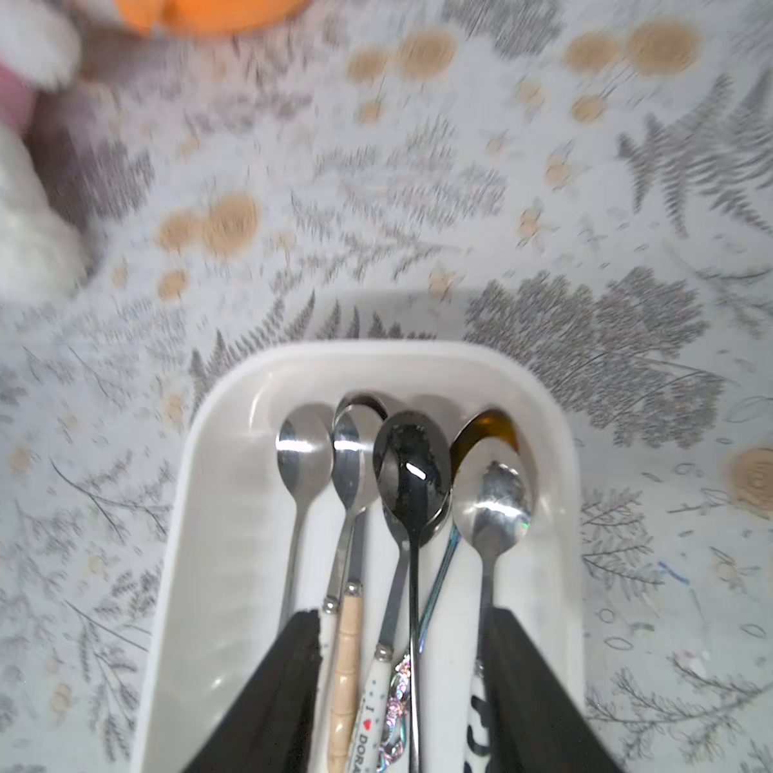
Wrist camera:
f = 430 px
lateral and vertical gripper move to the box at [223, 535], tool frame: 3.3 inches to the left, then 2.4 inches down.
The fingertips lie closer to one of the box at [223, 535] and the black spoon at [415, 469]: the black spoon.
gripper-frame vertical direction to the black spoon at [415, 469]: Down.
